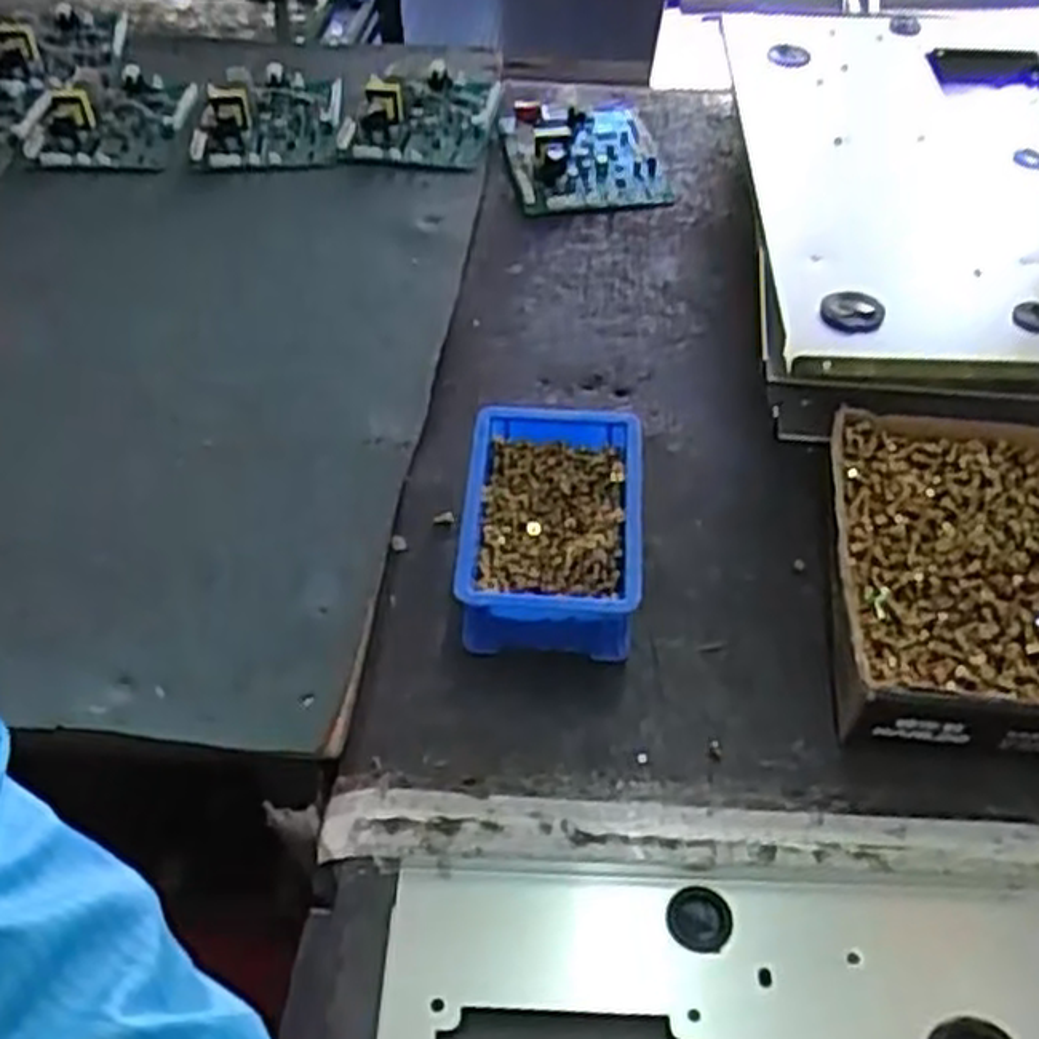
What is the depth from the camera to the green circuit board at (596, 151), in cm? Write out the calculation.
Edge pixels: (506, 164), (664, 164)
Physical span across the view ≈ 13.1 cm
Span in pixels = 664 − 506 = 158 px
Focal length ≈ 1110 px
Distance from the camera = focal length × physical span / span in pixels = 1110 × 13.1 / 158 = 92.0 cm
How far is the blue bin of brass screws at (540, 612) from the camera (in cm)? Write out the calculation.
Edge pixels: (547, 407), (547, 650)
Physical span across the view ≈ 14.1 cm
Span in pixels = 650 − 407 = 243 px
Distance from the camera = focal length × physical span / span in pixels = 1110 × 14.1 / 243 = 64.4 cm
